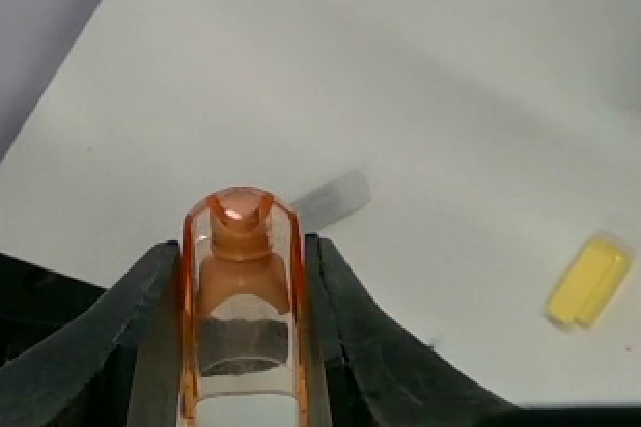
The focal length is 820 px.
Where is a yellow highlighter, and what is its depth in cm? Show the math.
Position in the image: (594, 274)
Edge pixels: (562, 324), (617, 242)
Size in the image = √((617 − 562)² + (324 − 242)²) = 99 px
Actual size ≈ 4.8 cm
Distance from the camera = focal length × actual size / size in the image = 820 × 4.8 / 99 = 39.8 cm
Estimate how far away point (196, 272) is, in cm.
14.8
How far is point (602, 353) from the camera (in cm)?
39.5
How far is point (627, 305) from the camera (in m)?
0.395
